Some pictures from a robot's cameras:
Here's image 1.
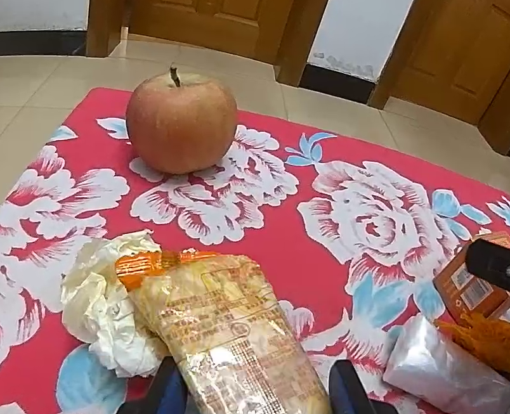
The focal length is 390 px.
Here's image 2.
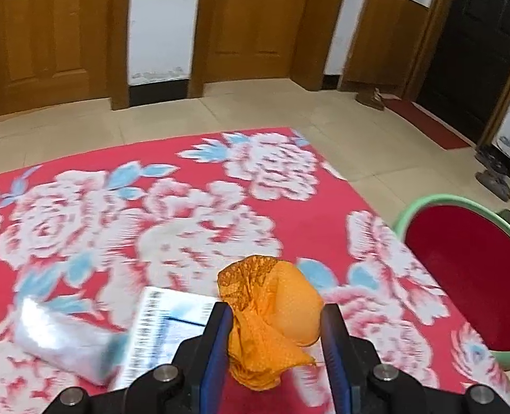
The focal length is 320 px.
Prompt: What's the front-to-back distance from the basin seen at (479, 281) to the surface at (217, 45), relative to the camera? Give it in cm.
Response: Looks like 147.9 centimeters.

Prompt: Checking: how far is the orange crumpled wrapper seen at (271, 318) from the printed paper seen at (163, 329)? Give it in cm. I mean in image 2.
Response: About 9.0 centimeters apart.

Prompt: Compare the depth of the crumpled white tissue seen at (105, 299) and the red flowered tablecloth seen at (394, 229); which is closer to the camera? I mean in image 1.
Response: The crumpled white tissue is closer to the camera.

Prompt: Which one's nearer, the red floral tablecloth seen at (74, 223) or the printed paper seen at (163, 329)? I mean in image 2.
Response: Going with the printed paper.

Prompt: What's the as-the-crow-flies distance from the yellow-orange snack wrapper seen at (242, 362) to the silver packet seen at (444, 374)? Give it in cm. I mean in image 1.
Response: 11.3 centimeters or so.

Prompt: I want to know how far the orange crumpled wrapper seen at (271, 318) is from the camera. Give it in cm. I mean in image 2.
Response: It's roughly 11.6 centimeters from the lens.

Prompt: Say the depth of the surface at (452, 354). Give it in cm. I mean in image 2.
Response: Around 19.9 centimeters.

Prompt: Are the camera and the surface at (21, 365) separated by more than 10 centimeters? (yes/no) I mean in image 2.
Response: yes

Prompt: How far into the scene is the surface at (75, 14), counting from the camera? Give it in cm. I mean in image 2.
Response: Somewhere near 132.8 centimeters.

